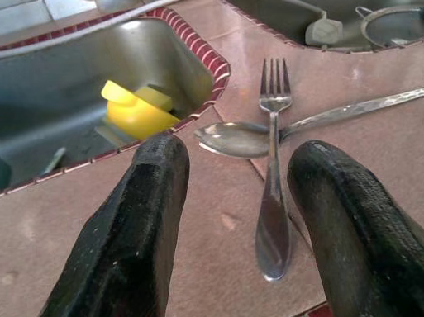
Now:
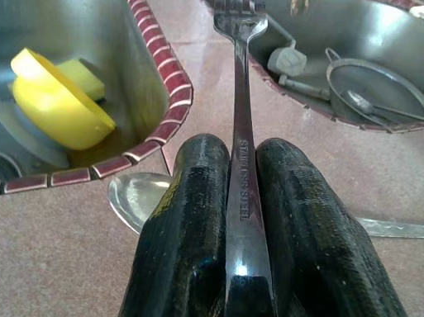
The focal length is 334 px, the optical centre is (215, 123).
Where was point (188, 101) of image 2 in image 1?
[227, 73]
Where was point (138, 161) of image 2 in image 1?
[199, 117]
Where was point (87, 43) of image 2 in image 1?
[150, 70]
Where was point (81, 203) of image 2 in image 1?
hidden
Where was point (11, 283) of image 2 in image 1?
hidden
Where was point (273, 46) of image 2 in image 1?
[305, 23]
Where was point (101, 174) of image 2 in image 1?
[175, 129]
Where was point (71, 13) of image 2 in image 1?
[132, 50]
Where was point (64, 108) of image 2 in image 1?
[145, 115]
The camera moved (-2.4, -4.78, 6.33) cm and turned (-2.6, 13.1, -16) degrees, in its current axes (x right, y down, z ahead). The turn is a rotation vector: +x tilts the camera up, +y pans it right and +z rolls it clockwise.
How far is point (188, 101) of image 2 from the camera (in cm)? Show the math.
Same point in image 1: (227, 73)
Lens distortion: small
Without the rotation = (227, 73) rotated by (2.6, -13.1, 16) degrees = (167, 51)
Parallax in y = 51 - 101 = -50 px
Pixels from centre = 51 - 123 = -72 px
Depth = (focal length * move down - pixels from centre * move ahead) / parallax = (334 * (-4.78) - (-72) * 6.33) / (-50) = (-1596.52 - (-455.76)) / (-50) = -1140.76 / (-50) = 22.8 cm
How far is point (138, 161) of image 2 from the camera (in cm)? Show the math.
Same point in image 1: (199, 117)
Lens distortion: small
Without the rotation = (199, 117) rotated by (2.6, -13.1, 16) degrees = (126, 86)
Parallax in y = 86 - 161 = -75 px
Pixels from centre = 86 - 123 = -37 px
Depth = (focal length * move down - pixels from centre * move ahead) / parallax = (334 * (-4.78) - (-37) * 6.33) / (-75) = (-1596.52 - (-234.21)) / (-75) = -1362.31 / (-75) = 18.2 cm
